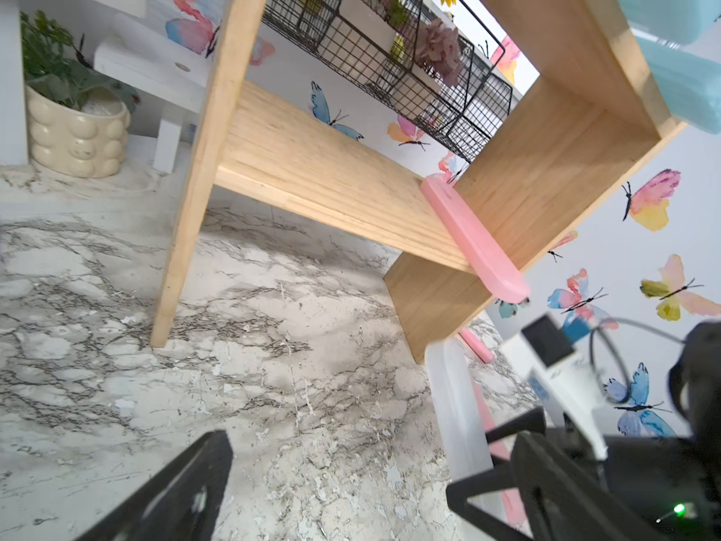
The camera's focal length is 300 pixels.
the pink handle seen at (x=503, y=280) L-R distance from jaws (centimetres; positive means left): -14.7
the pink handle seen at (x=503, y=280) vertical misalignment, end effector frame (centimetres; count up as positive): -6.8
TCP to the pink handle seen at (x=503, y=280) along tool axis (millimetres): 234
